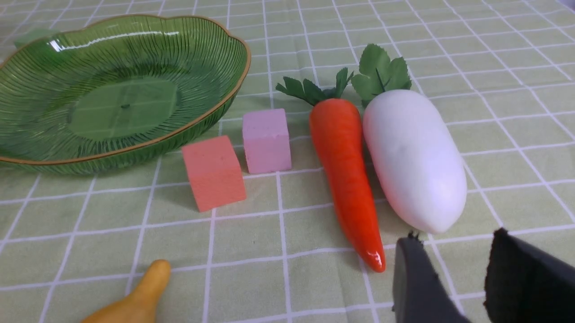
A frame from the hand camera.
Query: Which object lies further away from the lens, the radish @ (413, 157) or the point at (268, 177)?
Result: Measured from the camera, the farther of the radish @ (413, 157) and the point at (268, 177) is the point at (268, 177).
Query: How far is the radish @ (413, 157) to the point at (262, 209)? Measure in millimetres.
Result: The distance from the radish @ (413, 157) to the point at (262, 209) is 118 millimetres.
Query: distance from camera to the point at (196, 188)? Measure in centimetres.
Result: From the viewpoint of this photo, the point at (196, 188) is 29.3 centimetres away.
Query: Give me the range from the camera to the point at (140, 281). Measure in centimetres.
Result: From the viewpoint of this photo, the point at (140, 281) is 25.4 centimetres away.
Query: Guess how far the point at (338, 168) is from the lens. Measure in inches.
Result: From where the picture was taken, the point at (338, 168) is about 11.9 inches away.
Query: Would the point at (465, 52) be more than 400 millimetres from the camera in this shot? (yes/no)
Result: yes
